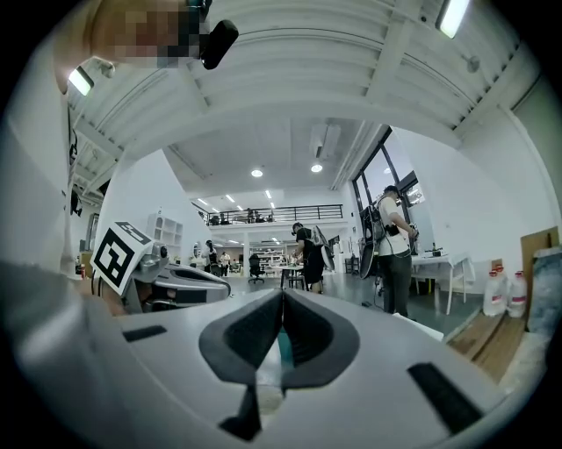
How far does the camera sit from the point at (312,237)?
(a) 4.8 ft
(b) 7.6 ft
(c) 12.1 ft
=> b
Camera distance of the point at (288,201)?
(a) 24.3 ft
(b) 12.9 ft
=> a
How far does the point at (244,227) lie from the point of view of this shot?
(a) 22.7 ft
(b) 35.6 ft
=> a
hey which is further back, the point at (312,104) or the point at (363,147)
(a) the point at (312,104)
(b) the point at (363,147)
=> b
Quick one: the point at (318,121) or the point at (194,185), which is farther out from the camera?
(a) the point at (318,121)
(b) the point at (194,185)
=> b
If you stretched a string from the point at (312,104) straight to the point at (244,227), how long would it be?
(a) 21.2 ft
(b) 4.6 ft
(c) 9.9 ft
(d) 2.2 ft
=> a
